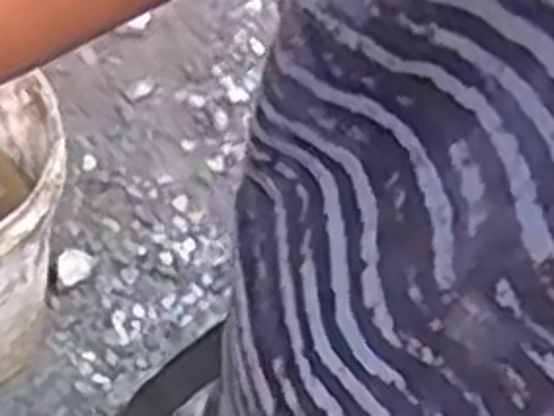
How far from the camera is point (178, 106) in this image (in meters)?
1.640

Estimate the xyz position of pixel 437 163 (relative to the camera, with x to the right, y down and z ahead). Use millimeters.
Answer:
(40, -11, 312)

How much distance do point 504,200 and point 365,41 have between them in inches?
2.00

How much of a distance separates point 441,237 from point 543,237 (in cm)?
3.6

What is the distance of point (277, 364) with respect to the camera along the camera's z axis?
375 millimetres

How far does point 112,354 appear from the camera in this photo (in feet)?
4.688

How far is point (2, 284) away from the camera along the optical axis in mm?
1196

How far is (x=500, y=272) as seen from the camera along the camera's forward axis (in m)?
0.280

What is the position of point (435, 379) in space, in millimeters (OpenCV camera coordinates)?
(41, 45, 316)

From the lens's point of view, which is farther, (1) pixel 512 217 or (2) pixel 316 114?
(2) pixel 316 114

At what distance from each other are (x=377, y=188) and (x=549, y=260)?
76 mm

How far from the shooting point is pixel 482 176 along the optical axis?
0.295 meters

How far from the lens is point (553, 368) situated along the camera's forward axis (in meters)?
0.291

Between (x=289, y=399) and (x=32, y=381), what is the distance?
1.072 m

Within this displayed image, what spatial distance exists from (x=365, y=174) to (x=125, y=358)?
1121 millimetres

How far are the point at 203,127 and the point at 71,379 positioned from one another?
43.2cm

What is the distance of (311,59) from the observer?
32.0 centimetres

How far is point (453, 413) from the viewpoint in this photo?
0.316 metres

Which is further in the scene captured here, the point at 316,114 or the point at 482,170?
the point at 316,114

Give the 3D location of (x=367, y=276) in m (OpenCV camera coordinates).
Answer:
(0.024, 0.019, 0.329)
